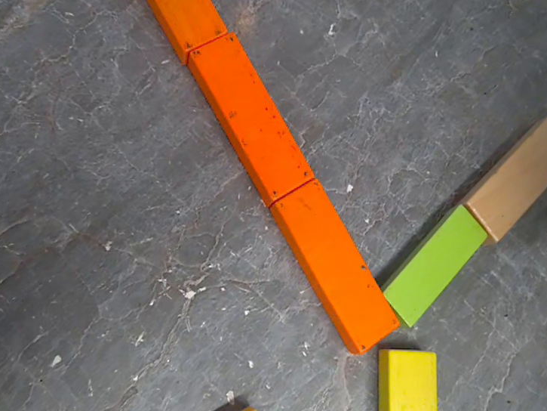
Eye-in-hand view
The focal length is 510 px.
What's the length of the vector from pixel (33, 30) to pixel (241, 97)?
(A) 4.5 in
(B) 3.2 in
A
What's the camera depth reading for pixel (95, 369)?
(A) 14.9 in
(B) 6.0 in
(C) 9.5 in
(D) 3.8 in
C
How far off is pixel (33, 30) from whoever took this picture?
(A) 10.7 in
(B) 6.2 in
A
What is the distance between the camera and pixel (241, 97)?
(A) 6.3 in
(B) 11.0 in
B
Pixel (527, 126) vs pixel (523, 393): how much deeper into the scene is the first?
(A) 1.9 in
(B) 1.1 in
(C) 3.1 in
A
How far from the camera would you say pixel (235, 71) is?
(A) 11.1 in
(B) 18.0 in
A
Taking depth into account, what's the distance between pixel (235, 71) and pixel (95, 369)?
(A) 4.3 in
(B) 6.4 in
B
